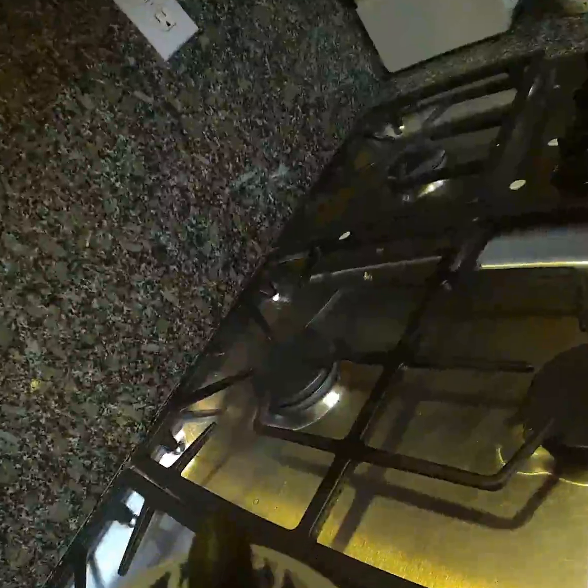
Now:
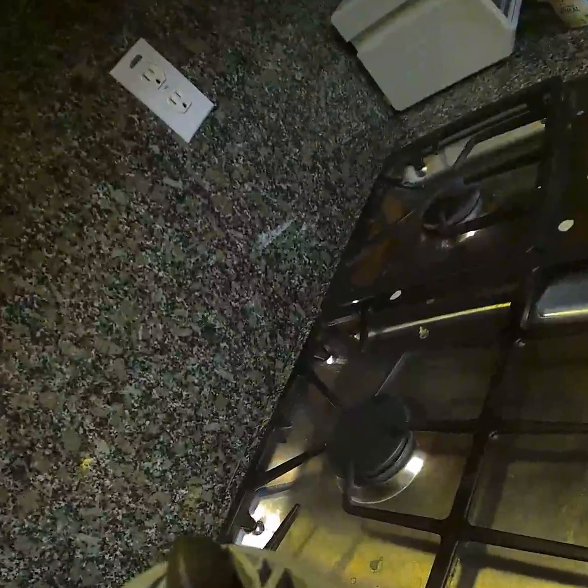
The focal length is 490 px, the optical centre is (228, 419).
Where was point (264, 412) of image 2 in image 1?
[205, 341]
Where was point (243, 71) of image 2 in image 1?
[235, 3]
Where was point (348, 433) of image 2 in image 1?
[275, 362]
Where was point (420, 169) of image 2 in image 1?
[398, 127]
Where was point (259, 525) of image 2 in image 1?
[179, 446]
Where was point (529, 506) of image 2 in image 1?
[431, 441]
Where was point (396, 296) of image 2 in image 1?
[344, 236]
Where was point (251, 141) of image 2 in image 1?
[232, 71]
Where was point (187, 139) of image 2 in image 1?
[165, 56]
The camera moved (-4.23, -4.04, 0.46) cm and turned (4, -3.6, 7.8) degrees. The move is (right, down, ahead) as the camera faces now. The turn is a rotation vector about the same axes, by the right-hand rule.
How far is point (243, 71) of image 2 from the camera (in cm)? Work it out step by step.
Same point in image 1: (235, 3)
Lens distortion: too large to triangulate
Depth by eye ≈ 57.8 cm
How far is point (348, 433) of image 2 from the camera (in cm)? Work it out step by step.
Same point in image 1: (275, 362)
Lens distortion: small
Without the rotation = (275, 362) rotated by (-4, 3.6, -7.8) degrees = (300, 388)
Parallax in x = 300 - 348 = -48 px
Pixels from centre = 300 - 228 = 72 px
Depth = (focal length × move right - pixels from centre × move ahead) / parallax = (490 × (-4.23) - 72 × 0.46) / (-48) = (-2072.7 - 33.12) / (-48) = -2105.82 / (-48) = 43.9 cm
